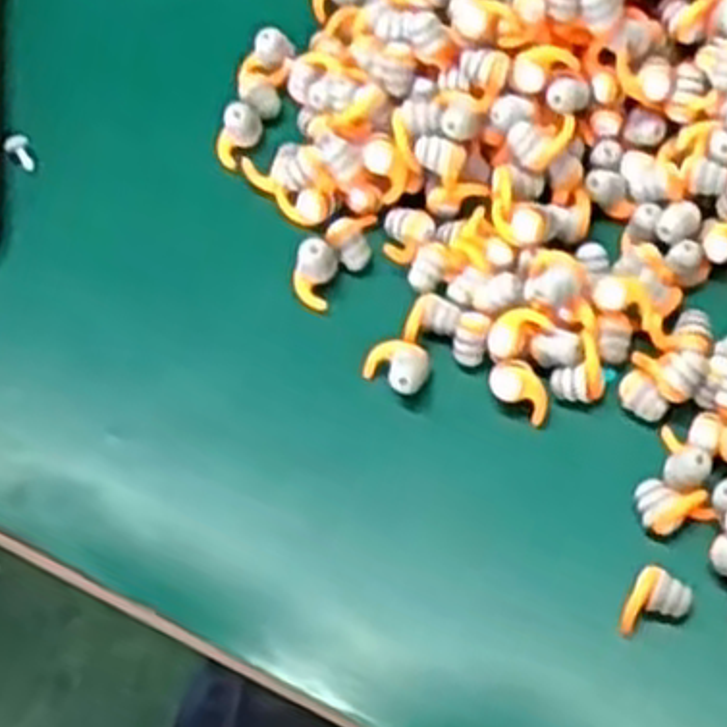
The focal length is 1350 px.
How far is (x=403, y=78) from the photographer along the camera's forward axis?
403 millimetres

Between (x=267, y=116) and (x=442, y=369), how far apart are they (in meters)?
0.103

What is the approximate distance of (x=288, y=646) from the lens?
1.111 feet

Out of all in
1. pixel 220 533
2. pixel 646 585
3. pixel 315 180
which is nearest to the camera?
pixel 646 585

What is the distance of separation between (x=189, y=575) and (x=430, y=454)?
0.071m

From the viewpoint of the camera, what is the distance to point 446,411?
1.230 feet

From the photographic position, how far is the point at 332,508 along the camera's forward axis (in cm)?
36.1

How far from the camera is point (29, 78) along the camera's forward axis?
45.0 cm

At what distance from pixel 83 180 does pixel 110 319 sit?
0.171 ft

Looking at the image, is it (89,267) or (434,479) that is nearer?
(434,479)

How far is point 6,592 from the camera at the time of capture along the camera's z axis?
3.658 feet

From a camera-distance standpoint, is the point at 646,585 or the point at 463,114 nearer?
the point at 646,585

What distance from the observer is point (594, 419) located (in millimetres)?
364

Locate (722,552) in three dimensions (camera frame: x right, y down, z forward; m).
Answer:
(0.090, 0.047, 0.329)

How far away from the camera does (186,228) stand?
1.364ft

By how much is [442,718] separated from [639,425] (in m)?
0.096

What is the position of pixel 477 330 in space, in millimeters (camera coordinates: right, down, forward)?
(31, -9, 372)

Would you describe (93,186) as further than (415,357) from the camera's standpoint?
Yes

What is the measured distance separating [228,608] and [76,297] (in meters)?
0.111

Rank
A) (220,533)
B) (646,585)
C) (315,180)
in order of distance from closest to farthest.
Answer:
(646,585)
(220,533)
(315,180)

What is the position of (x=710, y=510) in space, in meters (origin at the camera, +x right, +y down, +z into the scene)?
(0.089, 0.037, 0.339)

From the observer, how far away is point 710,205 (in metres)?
0.378

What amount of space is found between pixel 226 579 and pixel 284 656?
1.09 inches
